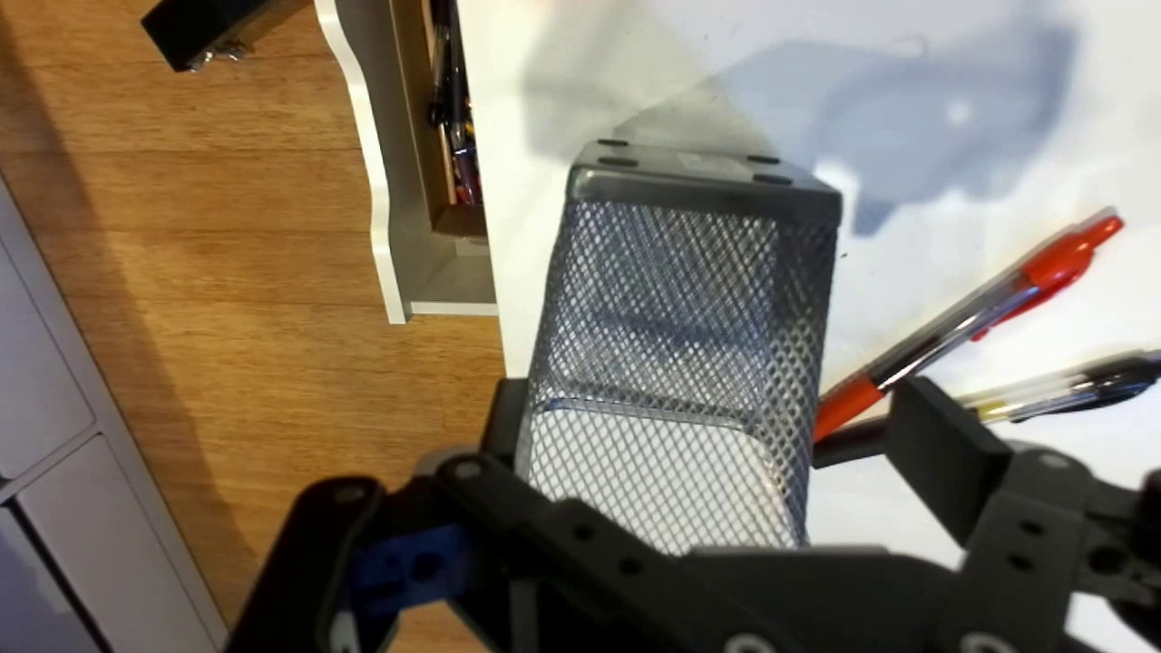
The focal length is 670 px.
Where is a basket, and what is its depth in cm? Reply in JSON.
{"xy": [670, 308], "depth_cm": 17.6}
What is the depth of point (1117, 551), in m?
0.112
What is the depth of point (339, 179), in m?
1.094
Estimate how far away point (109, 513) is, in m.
1.468
